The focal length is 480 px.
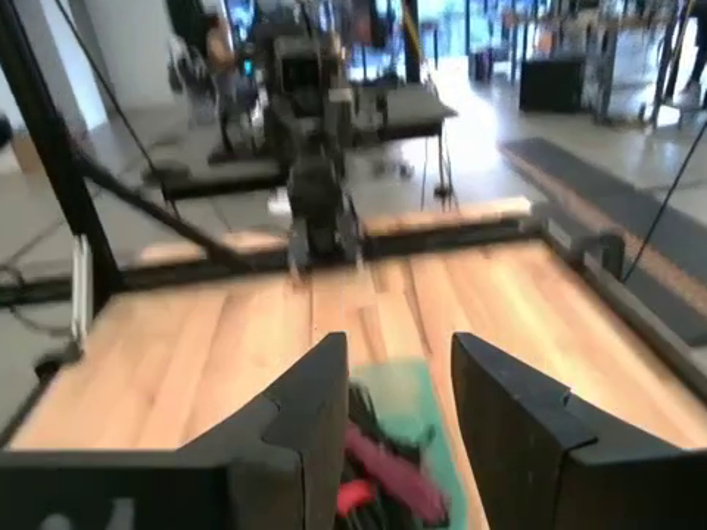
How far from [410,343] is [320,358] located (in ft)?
1.690

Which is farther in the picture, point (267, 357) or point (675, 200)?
point (675, 200)

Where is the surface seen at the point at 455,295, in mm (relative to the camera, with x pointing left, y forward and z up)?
(-146, 677, -43)

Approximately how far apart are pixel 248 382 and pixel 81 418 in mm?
190

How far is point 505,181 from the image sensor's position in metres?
3.297

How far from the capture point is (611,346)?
1.787 feet

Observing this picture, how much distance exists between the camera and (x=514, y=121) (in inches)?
177.85

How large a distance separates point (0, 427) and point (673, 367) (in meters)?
0.756

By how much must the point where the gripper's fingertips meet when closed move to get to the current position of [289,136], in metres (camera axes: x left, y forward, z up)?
(0.077, 0.376, 0.150)

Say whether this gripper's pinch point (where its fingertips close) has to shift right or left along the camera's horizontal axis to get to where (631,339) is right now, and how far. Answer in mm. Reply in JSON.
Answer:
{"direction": "right", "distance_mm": 314}

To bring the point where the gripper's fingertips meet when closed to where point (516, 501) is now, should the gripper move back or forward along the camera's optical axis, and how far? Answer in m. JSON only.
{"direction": "back", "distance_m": 0.035}

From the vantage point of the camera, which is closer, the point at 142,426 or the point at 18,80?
the point at 142,426

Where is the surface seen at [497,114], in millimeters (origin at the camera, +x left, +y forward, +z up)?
(-1468, 4837, 1542)

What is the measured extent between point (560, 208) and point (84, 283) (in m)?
2.681

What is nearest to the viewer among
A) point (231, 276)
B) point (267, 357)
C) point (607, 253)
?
point (267, 357)

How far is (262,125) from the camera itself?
1.651 feet

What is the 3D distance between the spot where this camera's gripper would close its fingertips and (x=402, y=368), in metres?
0.444

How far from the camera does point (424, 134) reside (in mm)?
1092

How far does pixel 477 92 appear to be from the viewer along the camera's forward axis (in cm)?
538.1

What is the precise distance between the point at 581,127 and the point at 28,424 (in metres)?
4.639

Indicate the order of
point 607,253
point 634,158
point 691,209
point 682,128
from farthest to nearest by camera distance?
point 682,128 → point 634,158 → point 691,209 → point 607,253

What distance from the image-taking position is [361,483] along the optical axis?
0.381 meters

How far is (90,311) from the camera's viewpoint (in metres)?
0.718

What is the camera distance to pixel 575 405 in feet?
0.229

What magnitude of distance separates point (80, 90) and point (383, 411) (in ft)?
17.676

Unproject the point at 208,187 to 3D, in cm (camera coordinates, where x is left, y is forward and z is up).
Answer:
(33.0, 108.9, 17.6)

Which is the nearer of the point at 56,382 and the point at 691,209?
the point at 56,382
